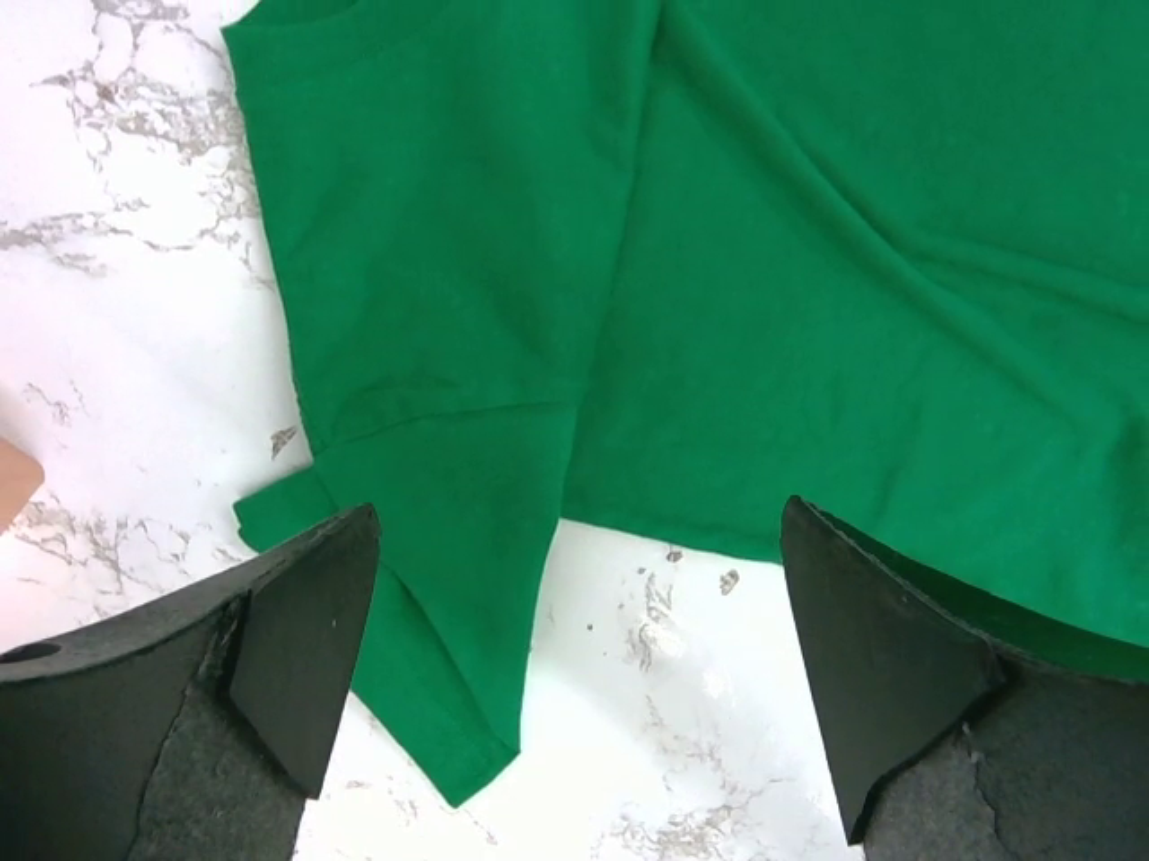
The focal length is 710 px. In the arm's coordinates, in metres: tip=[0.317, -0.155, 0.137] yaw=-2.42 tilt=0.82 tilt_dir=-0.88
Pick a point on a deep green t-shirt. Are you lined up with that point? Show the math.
Deep green t-shirt: pixel (649, 268)
Where the gripper would land if it went straight down: (572, 469)
Error right in the picture ≈ 0.029 m
Error up in the picture ≈ 0.074 m
Picture right, in the arm's axes = (cos(yaw), sin(yaw)) = (cos(-2.42), sin(-2.42)) = (-0.751, -0.661)
Picture up, in the arm's axes = (-sin(yaw), cos(yaw)) = (0.661, -0.751)
Move = error right × picture right + error up × picture up = 0.029 × (-0.751, -0.661) + 0.074 × (0.661, -0.751) = (0.027, -0.075) m
New position = tip + move = (0.317, -0.155) + (0.027, -0.075) = (0.344, -0.230) m
Distance to move = √(0.027² + (-0.075)²) = 0.080 m
Lined up (within 0.02 m)? 0.080 ≥ 0.02, so no
